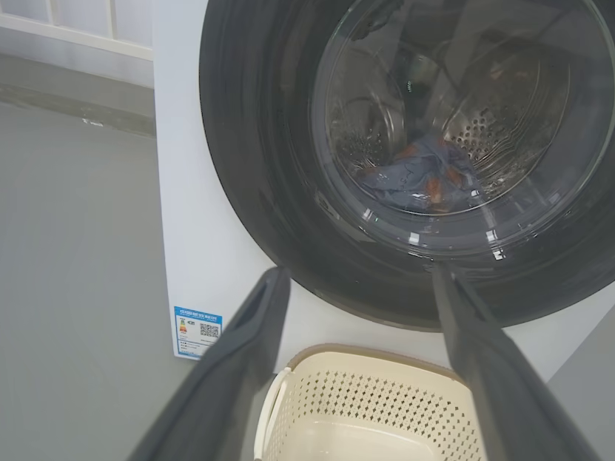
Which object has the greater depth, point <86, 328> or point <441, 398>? It's point <86, 328>.
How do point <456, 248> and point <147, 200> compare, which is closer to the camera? Closer: point <456, 248>
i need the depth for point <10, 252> About 71 centimetres from the camera.
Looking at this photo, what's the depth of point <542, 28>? Point <542, 28> sits about 27 centimetres away.
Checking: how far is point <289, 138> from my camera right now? 35 centimetres.
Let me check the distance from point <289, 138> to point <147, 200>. roughly 61 centimetres
